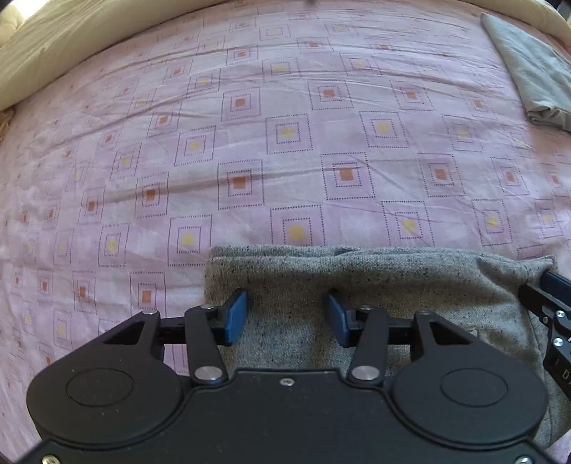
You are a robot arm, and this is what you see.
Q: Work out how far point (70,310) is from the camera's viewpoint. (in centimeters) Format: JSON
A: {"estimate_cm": 18.8}
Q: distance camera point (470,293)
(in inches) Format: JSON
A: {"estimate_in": 5.3}
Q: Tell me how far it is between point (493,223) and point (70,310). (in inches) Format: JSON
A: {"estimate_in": 15.4}
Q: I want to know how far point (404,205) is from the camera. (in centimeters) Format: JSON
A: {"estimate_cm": 18.1}
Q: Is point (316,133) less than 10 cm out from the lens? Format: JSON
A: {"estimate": false}
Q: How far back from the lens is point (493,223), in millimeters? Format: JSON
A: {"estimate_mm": 168}
